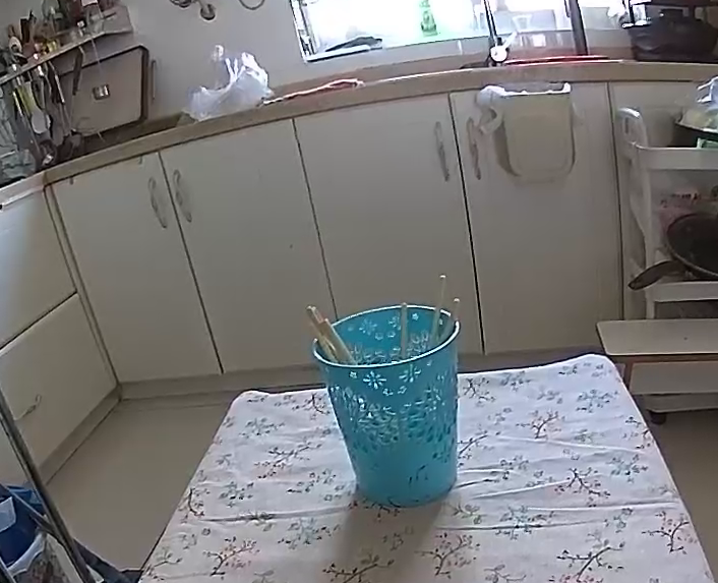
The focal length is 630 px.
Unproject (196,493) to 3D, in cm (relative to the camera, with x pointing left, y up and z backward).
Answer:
(17.7, -21.8, -64.1)

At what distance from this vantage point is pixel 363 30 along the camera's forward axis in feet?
6.30

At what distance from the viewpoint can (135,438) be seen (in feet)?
5.53

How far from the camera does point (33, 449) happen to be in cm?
145.3

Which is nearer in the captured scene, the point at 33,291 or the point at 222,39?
the point at 33,291

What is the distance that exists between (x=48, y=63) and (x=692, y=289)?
2.06 m

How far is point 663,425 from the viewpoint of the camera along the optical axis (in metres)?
1.30

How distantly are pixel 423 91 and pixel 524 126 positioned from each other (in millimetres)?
265

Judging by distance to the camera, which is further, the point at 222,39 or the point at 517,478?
the point at 222,39

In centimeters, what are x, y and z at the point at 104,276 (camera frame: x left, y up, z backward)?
(73.8, 6.6, -173.5)

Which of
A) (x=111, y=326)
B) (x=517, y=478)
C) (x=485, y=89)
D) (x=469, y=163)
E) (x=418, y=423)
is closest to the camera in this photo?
(x=418, y=423)

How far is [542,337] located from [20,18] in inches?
82.39

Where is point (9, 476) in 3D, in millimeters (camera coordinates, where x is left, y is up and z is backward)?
(878, -432, -1347)

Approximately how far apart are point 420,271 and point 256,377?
58.0 cm

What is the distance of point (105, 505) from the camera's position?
1.39 m

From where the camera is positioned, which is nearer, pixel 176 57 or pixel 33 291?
pixel 33 291

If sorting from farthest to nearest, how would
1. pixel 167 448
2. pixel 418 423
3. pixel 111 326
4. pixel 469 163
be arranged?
pixel 111 326
pixel 167 448
pixel 469 163
pixel 418 423

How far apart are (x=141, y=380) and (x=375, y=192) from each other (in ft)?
3.08

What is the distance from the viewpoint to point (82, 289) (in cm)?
176.1

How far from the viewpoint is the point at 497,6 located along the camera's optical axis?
1.82 metres

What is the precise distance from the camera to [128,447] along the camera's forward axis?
1640 millimetres

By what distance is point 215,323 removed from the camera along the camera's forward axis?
173.9cm

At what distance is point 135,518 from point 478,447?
1.00 meters
